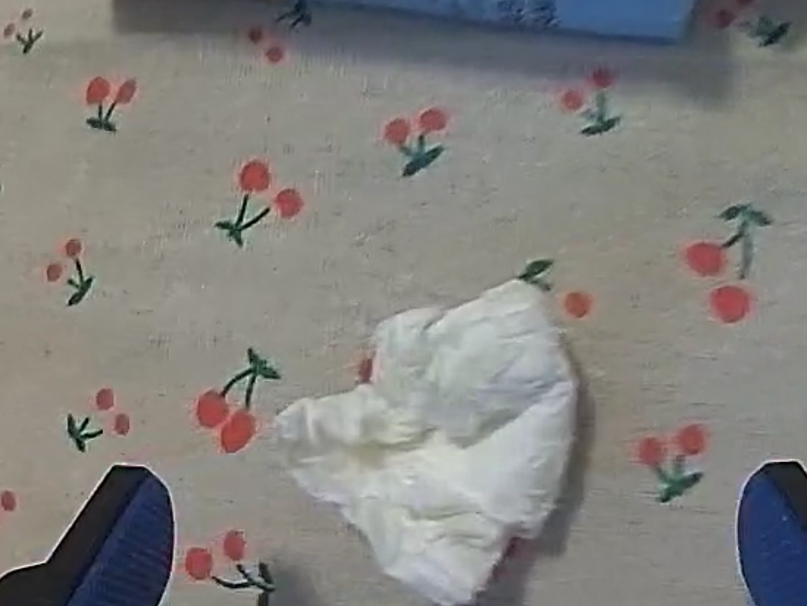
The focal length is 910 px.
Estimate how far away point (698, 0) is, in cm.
15.1
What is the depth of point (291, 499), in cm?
14.8
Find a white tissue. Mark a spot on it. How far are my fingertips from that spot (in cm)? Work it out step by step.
Where the fingertips would meet: pixel (468, 492), depth ≈ 12.9 cm
White tissue: pixel (449, 450), depth ≈ 12.9 cm
Ahead = object depth - fingertip depth = 12.9 - 12.9 = 0.0 cm
Right of the fingertips ≈ -0.3 cm
Down from the fingertips ≈ -0.7 cm
Distance = √(ahead² + right² + down²) = √(0.0² + (-0.3)² + (-0.7)²) = 0.8 cm
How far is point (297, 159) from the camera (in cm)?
16.1
